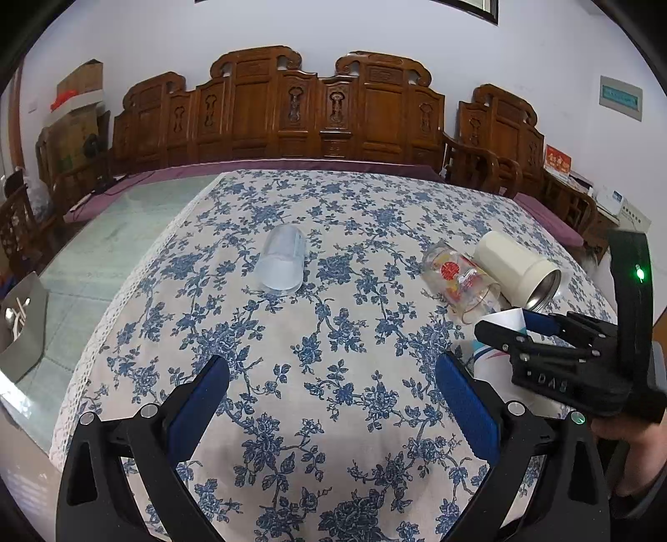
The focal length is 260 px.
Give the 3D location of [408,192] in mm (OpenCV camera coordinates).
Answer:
(197, -236, 617)

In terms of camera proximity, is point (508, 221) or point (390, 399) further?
point (508, 221)

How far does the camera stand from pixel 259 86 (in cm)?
104.3

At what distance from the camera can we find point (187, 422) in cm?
6.8

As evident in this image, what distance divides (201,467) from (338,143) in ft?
4.57

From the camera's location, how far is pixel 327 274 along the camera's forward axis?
346 millimetres

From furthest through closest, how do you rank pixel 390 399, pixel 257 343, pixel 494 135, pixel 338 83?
pixel 494 135 > pixel 338 83 > pixel 257 343 > pixel 390 399

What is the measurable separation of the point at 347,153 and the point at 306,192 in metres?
0.84

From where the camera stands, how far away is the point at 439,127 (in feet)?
3.78

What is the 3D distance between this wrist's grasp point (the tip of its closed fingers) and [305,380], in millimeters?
115

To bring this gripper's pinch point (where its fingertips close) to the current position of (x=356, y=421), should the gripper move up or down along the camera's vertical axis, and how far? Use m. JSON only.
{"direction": "down", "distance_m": 0.086}

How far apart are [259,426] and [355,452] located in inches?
3.30

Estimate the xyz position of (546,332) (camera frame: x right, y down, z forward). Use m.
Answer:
(0.193, 0.044, 0.168)

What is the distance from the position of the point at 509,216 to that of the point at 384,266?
20.89 inches

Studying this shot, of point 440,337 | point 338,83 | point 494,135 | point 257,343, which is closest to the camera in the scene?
point 257,343

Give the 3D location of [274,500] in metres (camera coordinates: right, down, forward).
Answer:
(-0.045, 0.167, 0.141)

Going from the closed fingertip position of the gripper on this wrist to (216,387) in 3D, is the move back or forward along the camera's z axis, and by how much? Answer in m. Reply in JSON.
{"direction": "back", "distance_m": 0.034}

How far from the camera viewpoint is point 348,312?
11.76 inches

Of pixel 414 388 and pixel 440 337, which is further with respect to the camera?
pixel 440 337

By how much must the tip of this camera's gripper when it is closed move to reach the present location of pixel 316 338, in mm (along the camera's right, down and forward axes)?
(-18, 24, 137)

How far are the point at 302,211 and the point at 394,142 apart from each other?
3.375 ft

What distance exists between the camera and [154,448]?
4.7cm

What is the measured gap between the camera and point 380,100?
1.10 metres

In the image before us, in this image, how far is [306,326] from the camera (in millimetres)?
278

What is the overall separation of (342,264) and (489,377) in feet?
0.81

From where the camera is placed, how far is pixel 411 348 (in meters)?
0.26
